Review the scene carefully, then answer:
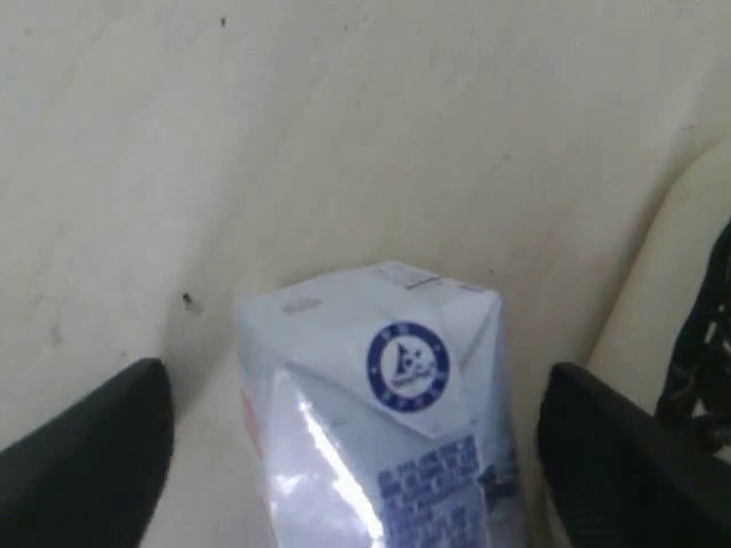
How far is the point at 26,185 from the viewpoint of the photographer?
0.112 m

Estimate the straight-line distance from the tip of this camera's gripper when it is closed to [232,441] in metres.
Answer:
0.033

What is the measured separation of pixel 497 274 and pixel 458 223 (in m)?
0.018

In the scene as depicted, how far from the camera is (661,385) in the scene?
0.445ft

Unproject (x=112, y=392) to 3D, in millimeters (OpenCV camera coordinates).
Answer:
(-44, 25, 98)

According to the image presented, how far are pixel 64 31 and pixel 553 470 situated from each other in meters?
0.130

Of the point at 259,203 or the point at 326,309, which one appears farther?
the point at 259,203

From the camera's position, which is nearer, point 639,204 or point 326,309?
point 326,309

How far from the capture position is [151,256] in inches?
4.74

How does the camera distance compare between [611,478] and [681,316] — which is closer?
[611,478]

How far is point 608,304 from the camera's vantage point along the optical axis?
0.542ft

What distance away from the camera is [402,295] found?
0.347 feet

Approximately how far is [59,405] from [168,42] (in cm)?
7.8

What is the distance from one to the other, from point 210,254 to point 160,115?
0.031 meters

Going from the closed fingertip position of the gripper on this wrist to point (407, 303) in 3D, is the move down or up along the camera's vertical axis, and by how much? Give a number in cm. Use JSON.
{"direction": "up", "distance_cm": 2.2}

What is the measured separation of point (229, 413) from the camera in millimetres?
129

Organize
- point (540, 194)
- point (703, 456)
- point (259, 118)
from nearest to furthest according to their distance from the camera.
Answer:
1. point (703, 456)
2. point (259, 118)
3. point (540, 194)

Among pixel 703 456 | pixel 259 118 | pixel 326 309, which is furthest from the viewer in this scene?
pixel 259 118

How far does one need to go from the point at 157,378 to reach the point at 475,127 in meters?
0.096

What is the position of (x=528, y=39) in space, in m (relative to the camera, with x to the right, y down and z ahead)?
(0.044, -0.056, 0.150)

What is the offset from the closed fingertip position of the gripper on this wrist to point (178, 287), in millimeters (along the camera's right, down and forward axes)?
(-40, -24, 3)

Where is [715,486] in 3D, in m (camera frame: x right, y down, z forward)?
(0.046, 0.031, 0.074)

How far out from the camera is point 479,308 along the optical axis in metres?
0.100

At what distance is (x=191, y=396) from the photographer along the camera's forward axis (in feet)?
0.411

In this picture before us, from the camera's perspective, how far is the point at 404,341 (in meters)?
0.094

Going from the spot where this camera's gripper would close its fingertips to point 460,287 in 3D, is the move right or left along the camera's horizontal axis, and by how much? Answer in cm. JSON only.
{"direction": "right", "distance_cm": 1.9}

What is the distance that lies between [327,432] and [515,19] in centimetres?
11.6
